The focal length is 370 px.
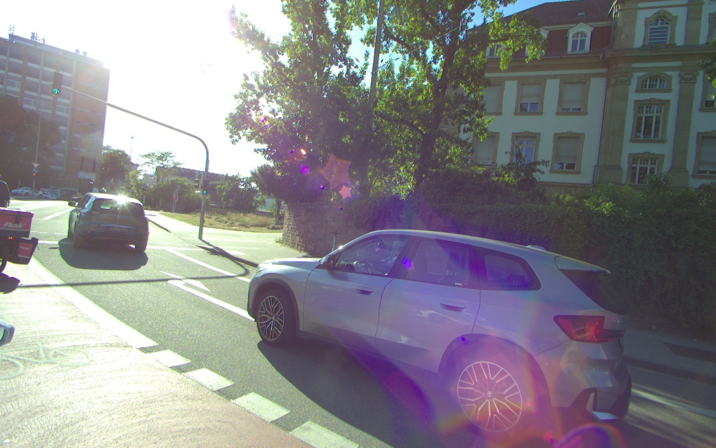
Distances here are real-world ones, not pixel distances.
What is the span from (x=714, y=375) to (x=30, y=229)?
11.4 m

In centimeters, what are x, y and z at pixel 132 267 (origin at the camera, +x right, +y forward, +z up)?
(-555, 900, -79)

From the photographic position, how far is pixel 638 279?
796 cm

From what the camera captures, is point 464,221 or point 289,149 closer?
point 464,221

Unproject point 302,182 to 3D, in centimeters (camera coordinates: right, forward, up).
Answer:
(-293, 1900, 255)

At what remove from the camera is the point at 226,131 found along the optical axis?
1503 centimetres

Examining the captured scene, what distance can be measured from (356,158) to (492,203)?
19.7ft

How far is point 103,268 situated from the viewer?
8422mm

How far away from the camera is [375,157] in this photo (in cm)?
1567

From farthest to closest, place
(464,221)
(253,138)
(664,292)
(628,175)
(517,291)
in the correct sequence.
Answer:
(628,175), (253,138), (464,221), (664,292), (517,291)

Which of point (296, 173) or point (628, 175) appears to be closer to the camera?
point (296, 173)

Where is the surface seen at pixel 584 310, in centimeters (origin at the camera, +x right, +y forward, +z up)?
(170, 278, -56)

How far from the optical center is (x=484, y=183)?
11041 millimetres

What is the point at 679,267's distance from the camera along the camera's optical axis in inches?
299

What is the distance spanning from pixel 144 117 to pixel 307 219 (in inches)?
345

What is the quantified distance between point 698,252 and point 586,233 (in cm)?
197

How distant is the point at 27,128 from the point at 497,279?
349 feet

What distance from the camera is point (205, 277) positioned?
29.4 ft

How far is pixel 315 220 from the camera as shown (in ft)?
55.9

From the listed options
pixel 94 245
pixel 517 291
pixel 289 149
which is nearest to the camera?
pixel 517 291

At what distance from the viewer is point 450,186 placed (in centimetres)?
1156

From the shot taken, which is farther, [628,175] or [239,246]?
[628,175]

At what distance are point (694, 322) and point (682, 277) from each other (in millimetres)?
931
